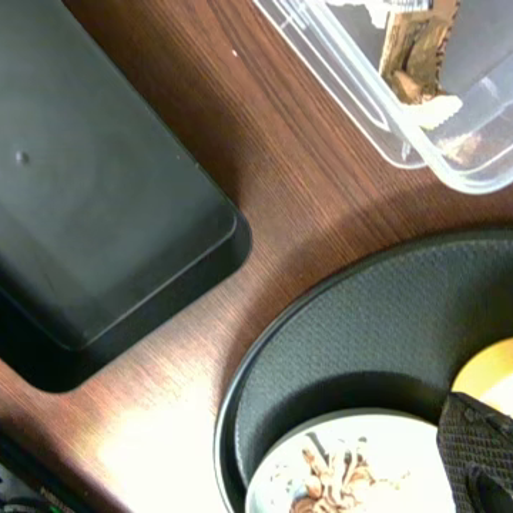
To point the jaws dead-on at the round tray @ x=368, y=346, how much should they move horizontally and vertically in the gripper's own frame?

right 107 millimetres; down 133 millimetres

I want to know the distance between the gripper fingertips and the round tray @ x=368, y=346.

264 millimetres

